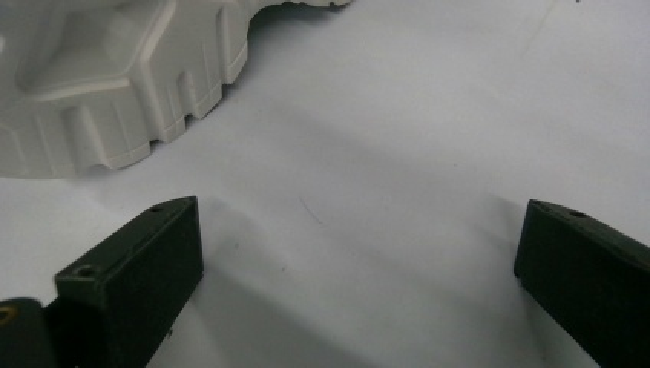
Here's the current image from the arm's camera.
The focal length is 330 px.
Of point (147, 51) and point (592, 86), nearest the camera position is point (147, 51).
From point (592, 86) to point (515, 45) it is 4 cm.
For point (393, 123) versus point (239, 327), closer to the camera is point (239, 327).
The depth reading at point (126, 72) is 13 cm.
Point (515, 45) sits 18 cm from the camera.
